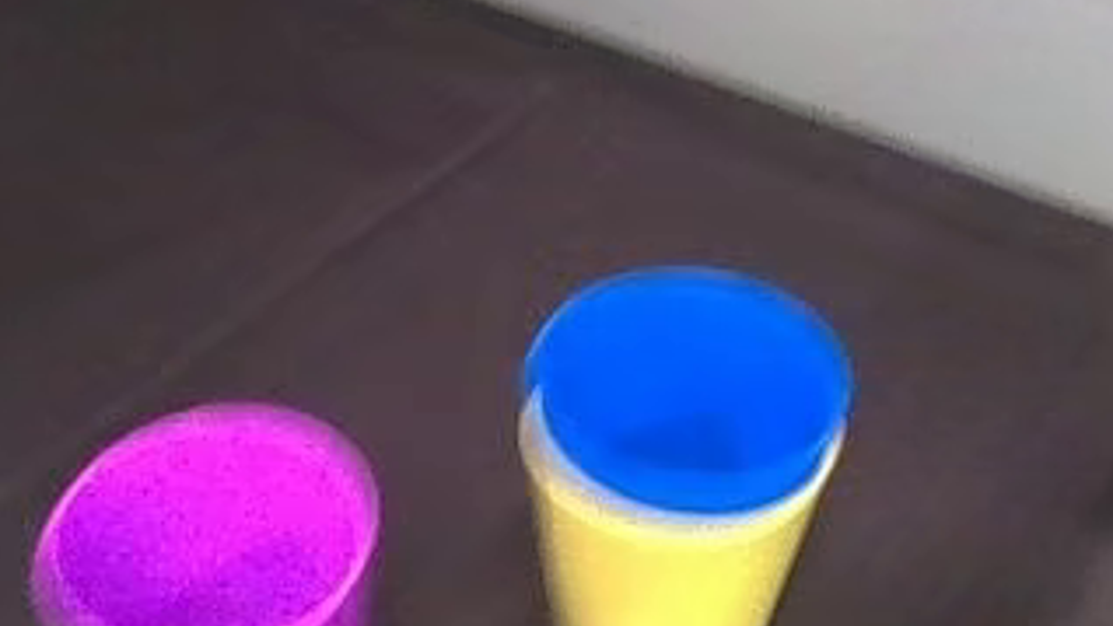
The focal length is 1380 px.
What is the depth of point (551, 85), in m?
0.551
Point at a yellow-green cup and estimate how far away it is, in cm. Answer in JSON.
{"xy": [666, 606], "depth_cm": 28.2}
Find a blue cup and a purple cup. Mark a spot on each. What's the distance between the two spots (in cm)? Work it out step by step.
Blue cup: at (680, 382), depth ≈ 31.5 cm
Purple cup: at (215, 582), depth ≈ 31.3 cm
Difference in the image plane ≈ 11.5 cm
Depth difference = 31.5 - 31.3 = 0.2 cm
Distance = √(difference in the image plane² + depth difference²) = √(11.5² + 0.2²) = 11.5 cm
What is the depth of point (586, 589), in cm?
29.1
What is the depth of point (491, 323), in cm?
44.0
